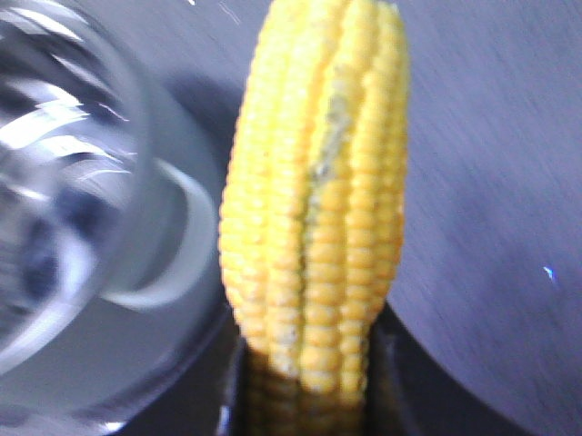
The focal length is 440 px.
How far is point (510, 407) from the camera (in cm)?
27.1
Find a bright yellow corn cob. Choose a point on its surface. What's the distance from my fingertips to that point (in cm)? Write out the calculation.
Where the fingertips would meet: pixel (297, 329), depth: about 11.7 cm
Bright yellow corn cob: pixel (312, 222), depth: about 7.9 cm
Forward = object depth - fingertip depth = 7.9 - 11.7 = -3.8 cm
Right of the fingertips: about 0.2 cm
Down from the fingertips: about -2.9 cm
Total distance = sqrt(forward^2 + right^2 + down^2) = sqrt((-3.8)^2 + 0.2^2 + (-2.9)^2) = 4.8 cm
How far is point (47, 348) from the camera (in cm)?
20.1
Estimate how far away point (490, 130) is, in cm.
34.0
